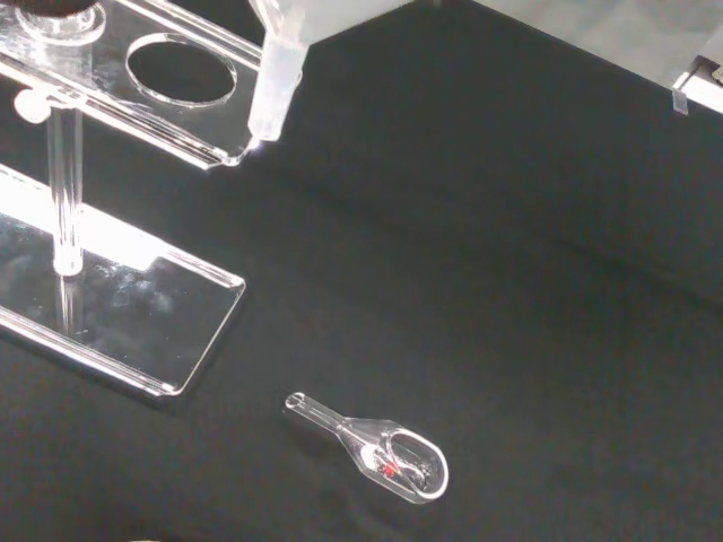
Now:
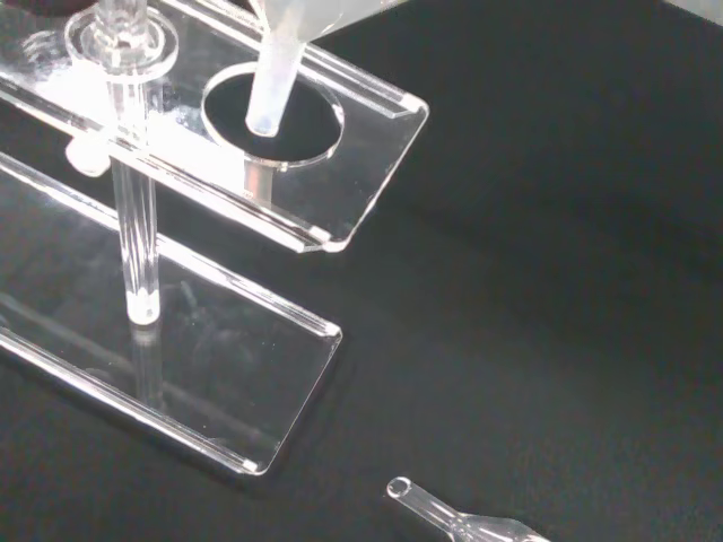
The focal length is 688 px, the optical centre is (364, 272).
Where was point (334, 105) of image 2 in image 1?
[229, 66]
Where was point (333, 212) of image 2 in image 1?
[230, 139]
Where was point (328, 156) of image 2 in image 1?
[225, 100]
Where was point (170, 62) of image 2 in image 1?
[99, 31]
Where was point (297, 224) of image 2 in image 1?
[203, 145]
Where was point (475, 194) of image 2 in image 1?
[358, 175]
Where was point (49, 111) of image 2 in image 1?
[6, 63]
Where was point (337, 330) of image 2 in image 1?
[241, 281]
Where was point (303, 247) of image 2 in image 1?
[207, 166]
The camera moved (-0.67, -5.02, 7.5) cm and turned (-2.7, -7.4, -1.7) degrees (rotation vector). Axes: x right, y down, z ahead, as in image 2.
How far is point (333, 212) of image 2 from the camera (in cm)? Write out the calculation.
Same point in image 1: (230, 139)
Lens distortion: small
Without the rotation = (230, 139) rotated by (2.7, 7.4, 1.7) degrees = (324, 105)
Shift in y = 105 − 212 = -107 px
Pixels from centre = 105 − 272 = -167 px
Depth = (focal length × move down − pixels from centre × move ahead) / shift = (688 × (-5.02) − (-167) × 7.5) / (-107) = (-3453.76 − (-1252.5)) / (-107) = -2201.26 / (-107) = 20.6 cm
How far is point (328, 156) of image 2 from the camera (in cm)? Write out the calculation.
Same point in image 1: (225, 100)
Lens distortion: small
Without the rotation = (225, 100) rotated by (2.7, 7.4, 1.7) degrees = (320, 66)
Shift in y = 66 − 156 = -90 px
Pixels from centre = 66 − 272 = -206 px
Depth = (focal length × move down − pixels from centre × move ahead) / shift = (688 × (-5.02) − (-206) × 7.5) / (-90) = (-3453.76 − (-1545)) / (-90) = -1908.76 / (-90) = 21.2 cm
